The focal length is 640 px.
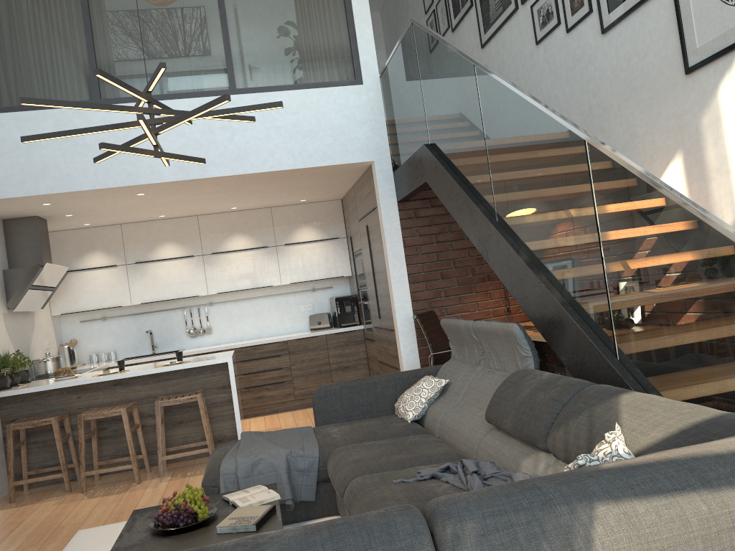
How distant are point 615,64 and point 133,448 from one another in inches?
178

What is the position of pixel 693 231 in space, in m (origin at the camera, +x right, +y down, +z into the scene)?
(1.08, -0.15, 2.11)

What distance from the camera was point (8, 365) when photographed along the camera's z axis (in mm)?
5303

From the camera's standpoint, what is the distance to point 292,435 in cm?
390

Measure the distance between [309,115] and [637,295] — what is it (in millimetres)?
3865

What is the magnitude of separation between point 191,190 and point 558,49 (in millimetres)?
3418

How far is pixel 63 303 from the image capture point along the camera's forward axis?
7160 mm

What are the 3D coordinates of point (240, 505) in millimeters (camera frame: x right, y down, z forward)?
(-578, 1044, 2890)

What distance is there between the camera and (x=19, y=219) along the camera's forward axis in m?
6.08

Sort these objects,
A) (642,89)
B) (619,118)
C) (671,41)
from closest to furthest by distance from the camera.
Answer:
(671,41)
(642,89)
(619,118)

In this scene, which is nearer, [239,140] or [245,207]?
[239,140]

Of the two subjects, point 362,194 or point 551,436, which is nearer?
point 551,436

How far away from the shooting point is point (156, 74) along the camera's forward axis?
2.73m

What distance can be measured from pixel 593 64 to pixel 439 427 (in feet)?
9.23

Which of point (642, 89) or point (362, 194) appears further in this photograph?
point (362, 194)

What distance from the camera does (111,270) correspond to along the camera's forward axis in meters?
7.27

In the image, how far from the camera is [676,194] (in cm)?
216

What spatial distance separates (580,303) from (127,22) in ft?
15.0

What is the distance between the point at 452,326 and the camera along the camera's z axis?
414cm

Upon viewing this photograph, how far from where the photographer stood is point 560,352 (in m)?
3.05

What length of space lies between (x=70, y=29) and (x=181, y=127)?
48.0 inches

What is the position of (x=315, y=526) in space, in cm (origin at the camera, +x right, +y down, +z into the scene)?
(-11, 54, 137)

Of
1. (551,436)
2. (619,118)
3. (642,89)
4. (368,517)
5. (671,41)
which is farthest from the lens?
(619,118)
